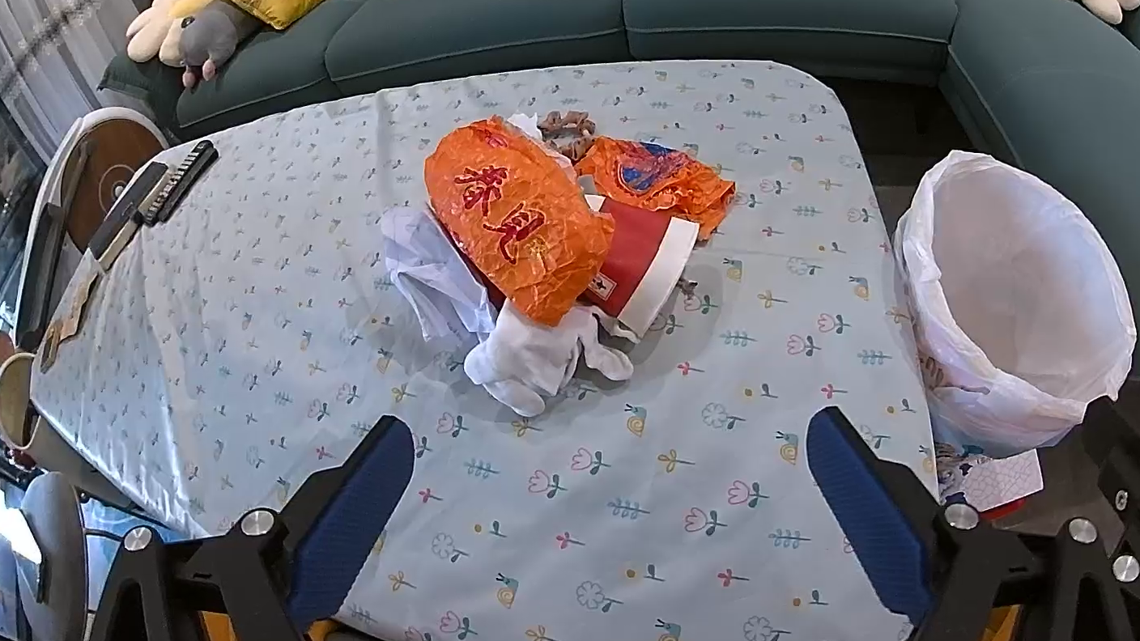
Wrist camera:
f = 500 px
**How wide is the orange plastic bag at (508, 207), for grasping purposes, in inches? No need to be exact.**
Looks like 3 in.

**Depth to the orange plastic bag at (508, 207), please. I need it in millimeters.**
I'd say 299 mm.

